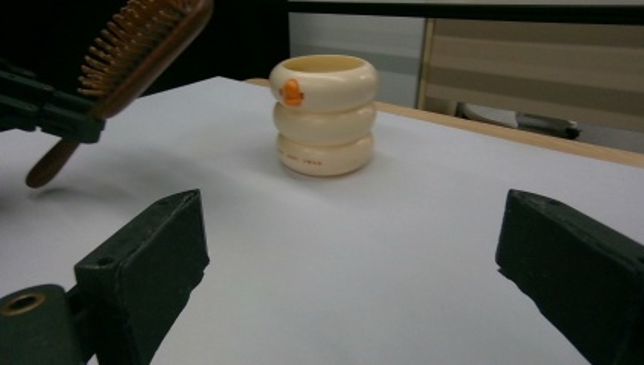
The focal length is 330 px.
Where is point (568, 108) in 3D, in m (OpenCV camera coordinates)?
(0.906, -0.271, 1.192)

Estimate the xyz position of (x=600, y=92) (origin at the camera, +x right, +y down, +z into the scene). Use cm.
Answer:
(95.6, -31.1, 111.5)

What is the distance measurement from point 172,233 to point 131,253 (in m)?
0.013

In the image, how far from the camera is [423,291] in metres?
0.209

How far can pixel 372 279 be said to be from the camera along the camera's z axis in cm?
21.9

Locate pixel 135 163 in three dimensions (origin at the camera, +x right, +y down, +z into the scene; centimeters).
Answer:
(-20.6, -2.2, 36.6)

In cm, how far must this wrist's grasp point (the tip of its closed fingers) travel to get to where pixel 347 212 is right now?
17.2

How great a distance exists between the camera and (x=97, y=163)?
368 millimetres

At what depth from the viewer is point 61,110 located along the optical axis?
0.892 ft

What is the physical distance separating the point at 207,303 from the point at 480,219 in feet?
0.709

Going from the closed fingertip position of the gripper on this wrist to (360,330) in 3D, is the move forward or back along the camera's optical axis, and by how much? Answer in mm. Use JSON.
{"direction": "forward", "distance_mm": 75}

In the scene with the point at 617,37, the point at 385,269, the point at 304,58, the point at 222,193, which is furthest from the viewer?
the point at 617,37

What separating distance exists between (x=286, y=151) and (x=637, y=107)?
4.364ft

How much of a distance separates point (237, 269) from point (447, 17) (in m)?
1.062

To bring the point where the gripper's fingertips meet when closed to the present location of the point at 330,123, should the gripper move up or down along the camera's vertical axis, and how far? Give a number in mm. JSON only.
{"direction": "up", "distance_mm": 61}

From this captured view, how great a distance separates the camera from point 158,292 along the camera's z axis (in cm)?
7.1

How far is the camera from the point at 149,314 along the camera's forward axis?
68 millimetres

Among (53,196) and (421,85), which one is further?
(421,85)

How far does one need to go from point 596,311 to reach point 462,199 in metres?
0.236

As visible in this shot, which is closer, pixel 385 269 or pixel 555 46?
pixel 385 269

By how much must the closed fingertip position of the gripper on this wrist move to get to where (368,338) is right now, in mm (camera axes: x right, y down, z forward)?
(18, 78, 71)

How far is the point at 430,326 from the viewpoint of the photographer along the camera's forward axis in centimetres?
18.9

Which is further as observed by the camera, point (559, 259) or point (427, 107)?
point (427, 107)

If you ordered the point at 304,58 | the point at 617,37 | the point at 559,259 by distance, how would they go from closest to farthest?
1. the point at 559,259
2. the point at 304,58
3. the point at 617,37

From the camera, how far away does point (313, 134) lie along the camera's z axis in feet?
0.988

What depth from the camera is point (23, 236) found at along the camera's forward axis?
26.2 cm

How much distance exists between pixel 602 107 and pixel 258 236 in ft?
4.523
